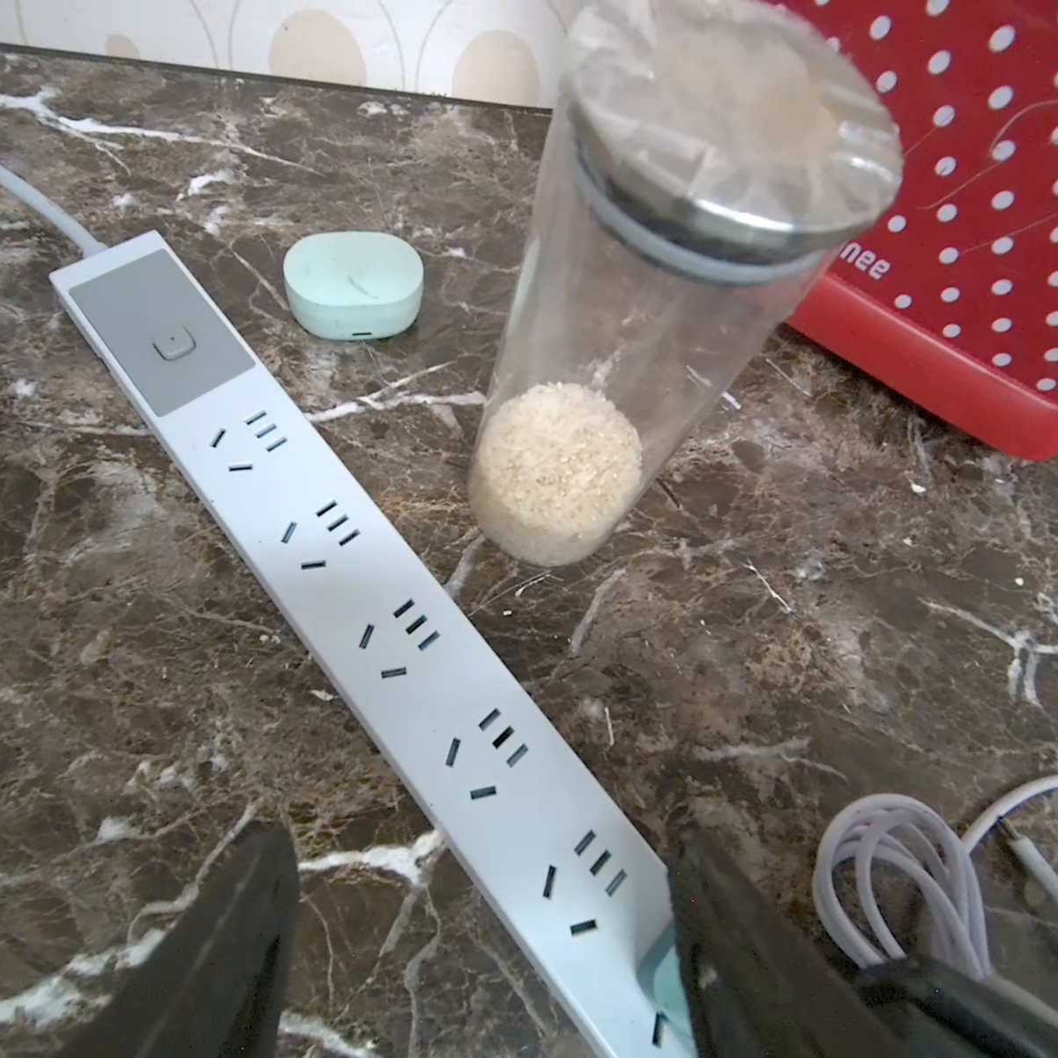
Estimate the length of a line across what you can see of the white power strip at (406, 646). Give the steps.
True size: about 29.1 cm
Edge pixels: (118, 245), (639, 971)
Apparent size = sqrt((639 - 118)^2 + (971 - 245)^2) = 894 px
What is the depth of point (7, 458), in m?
0.22
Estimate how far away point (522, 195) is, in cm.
32.7
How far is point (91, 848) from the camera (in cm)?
17.7
